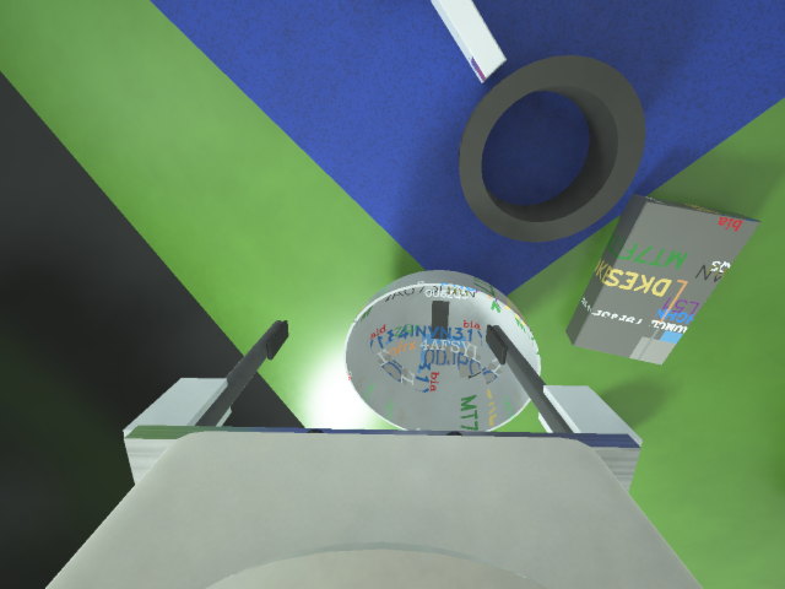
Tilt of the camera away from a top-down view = 29°
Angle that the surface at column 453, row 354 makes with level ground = 39°
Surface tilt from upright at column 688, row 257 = 90°
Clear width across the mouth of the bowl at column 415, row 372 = 14.0 cm
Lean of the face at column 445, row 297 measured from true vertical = 90°
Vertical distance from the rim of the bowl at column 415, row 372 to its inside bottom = 7.2 cm
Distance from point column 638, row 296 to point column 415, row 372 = 19.2 cm
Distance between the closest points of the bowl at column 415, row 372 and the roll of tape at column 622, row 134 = 3.4 cm
